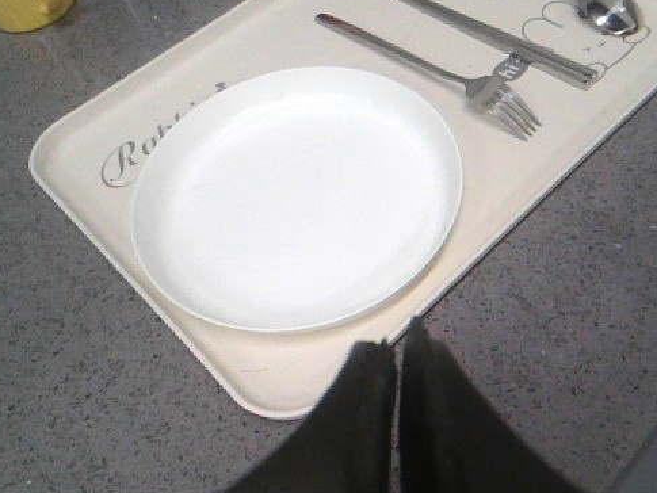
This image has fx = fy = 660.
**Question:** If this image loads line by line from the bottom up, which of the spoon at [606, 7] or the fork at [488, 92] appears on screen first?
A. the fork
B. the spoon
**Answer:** A

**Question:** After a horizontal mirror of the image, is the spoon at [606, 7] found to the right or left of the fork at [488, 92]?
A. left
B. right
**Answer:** A

